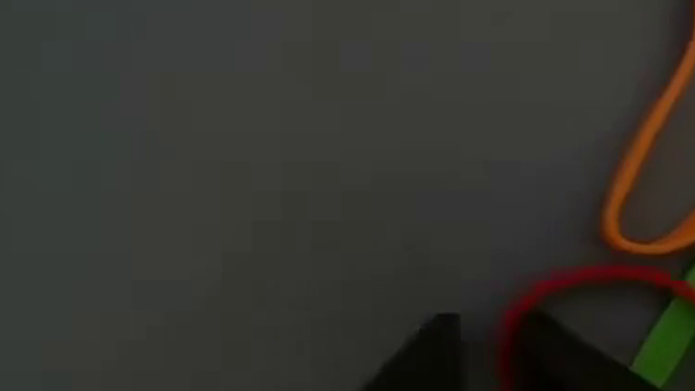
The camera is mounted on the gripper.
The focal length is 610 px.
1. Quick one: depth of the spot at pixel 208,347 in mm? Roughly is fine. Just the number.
121
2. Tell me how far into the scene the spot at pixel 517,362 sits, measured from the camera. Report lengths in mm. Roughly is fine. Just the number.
100
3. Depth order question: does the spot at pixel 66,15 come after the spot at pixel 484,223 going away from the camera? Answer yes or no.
yes
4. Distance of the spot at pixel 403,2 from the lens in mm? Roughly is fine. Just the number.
110
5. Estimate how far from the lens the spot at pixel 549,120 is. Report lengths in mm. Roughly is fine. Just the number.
103
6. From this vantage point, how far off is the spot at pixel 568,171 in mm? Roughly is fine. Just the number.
101
